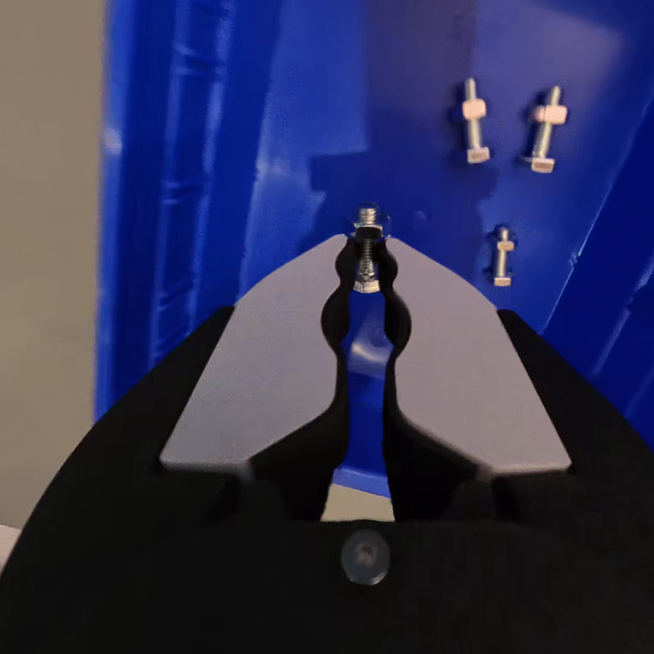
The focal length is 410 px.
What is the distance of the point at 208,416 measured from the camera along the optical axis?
75mm

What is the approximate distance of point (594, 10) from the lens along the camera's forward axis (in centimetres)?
15.5

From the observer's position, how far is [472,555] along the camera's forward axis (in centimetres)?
5.2

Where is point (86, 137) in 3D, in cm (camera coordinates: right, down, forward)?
(-13.2, -10.8, 23.0)

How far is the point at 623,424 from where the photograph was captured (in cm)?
6.7

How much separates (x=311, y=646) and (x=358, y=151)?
202 mm

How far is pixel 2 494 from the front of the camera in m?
0.382

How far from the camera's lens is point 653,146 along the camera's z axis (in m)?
0.162

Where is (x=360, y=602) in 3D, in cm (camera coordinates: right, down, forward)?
(0.4, 3.0, 5.0)

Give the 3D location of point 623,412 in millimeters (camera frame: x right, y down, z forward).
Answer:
(126, 35, 164)

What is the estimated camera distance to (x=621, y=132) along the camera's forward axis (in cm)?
17.5

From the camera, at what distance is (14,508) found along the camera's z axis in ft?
1.271

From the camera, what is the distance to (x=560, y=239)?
0.204 metres
